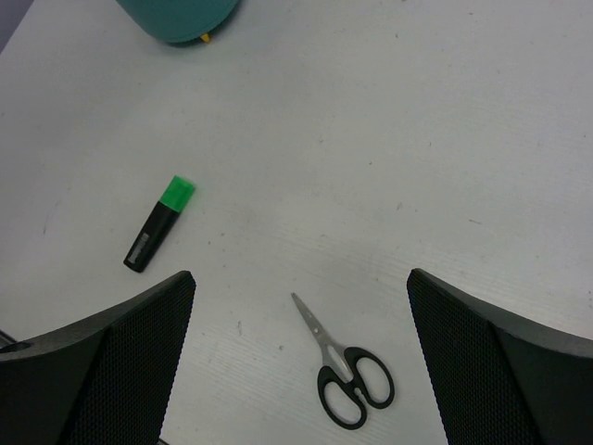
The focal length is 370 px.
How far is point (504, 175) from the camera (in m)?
0.31
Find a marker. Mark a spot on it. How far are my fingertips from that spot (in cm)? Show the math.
Where the fingertips would meet: at (300, 272), depth: about 14.9 cm
Marker: at (178, 194), depth: about 37.0 cm
Ahead = object depth - fingertip depth = 37.0 - 14.9 = 22.1 cm
Right of the fingertips: about -12.6 cm
Down from the fingertips: about -5.2 cm
Distance = sqrt(ahead^2 + right^2 + down^2) = sqrt(22.1^2 + (-12.6)^2 + (-5.2)^2) = 26.0 cm
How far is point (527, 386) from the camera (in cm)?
7.2
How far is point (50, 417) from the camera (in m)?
0.07
